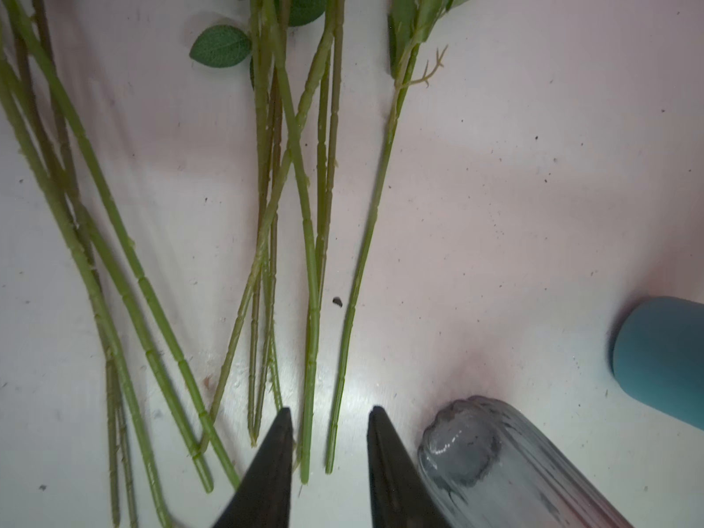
Would a 20 cm advance of the TCP along its approach vector fall short of the stem near (405,72)? Answer yes or no.
=> No.
image from the wrist: is it up or down to get on the stem near (405,72)
=> Up.
How far sideways must you move the gripper to be aligned with the stem near (405,72)?
=> Right 5.1 cm.
